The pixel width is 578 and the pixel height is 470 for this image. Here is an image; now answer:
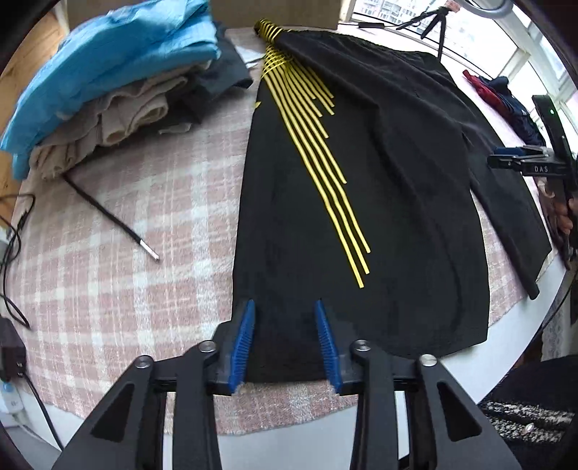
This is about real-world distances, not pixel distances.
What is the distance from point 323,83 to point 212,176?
165 millimetres

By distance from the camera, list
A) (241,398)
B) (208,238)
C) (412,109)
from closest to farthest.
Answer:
(241,398) → (208,238) → (412,109)

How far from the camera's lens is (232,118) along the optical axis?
17.8 centimetres

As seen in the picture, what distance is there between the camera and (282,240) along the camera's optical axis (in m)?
0.14

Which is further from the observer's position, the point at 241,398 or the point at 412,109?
the point at 412,109

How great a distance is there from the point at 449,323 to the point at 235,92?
11.48 inches

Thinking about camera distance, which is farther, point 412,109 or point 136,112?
point 412,109

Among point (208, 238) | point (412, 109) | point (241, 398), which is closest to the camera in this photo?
point (241, 398)

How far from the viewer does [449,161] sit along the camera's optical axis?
17.7 centimetres

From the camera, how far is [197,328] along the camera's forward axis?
0.13 metres

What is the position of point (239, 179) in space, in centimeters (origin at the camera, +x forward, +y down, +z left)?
(15.9, -4.8, 3.5)

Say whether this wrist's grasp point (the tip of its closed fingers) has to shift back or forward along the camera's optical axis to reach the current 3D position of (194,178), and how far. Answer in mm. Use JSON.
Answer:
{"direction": "forward", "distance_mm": 26}

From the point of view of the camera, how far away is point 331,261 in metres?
0.14

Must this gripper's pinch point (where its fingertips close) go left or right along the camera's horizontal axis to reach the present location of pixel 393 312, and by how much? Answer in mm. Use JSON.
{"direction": "right", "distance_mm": 73}

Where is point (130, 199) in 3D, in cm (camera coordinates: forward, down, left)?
(14.5, -3.6, 12.6)

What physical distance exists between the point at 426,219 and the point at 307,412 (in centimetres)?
16.7

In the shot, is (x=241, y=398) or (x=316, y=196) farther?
(x=316, y=196)

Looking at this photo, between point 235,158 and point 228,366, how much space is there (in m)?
0.15

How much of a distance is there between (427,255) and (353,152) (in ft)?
0.33

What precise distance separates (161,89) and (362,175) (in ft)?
0.59

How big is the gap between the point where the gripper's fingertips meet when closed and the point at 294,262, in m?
0.02

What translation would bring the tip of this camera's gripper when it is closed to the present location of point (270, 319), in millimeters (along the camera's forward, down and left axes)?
(-8, 9, 8)

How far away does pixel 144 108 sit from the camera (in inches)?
5.07

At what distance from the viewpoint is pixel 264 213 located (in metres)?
0.14

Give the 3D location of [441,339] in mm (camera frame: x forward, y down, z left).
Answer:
(124, 71, -116)

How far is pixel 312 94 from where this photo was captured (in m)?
0.19

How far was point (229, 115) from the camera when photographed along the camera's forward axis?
0.587ft
